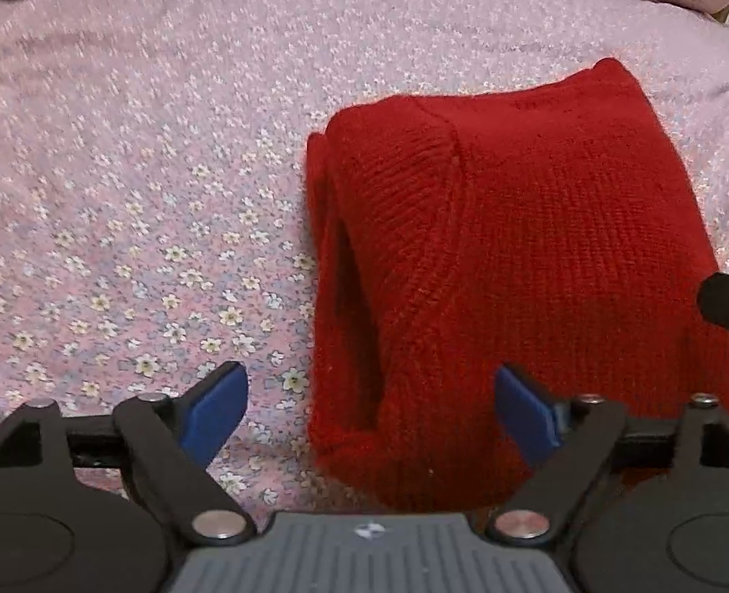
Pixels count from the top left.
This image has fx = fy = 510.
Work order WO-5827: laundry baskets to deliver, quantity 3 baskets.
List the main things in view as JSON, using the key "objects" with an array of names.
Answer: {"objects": ["folded red knit sweater", "floral bedsheet", "gripper"]}
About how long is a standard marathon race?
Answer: A standard marathon is about 42.2 kilometres long.
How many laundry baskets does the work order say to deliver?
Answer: 3 baskets
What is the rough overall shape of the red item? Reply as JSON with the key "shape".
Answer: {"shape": "rectangular"}
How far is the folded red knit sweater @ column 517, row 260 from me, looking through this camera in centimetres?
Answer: 18.2cm.
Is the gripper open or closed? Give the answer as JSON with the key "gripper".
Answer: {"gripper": "open"}
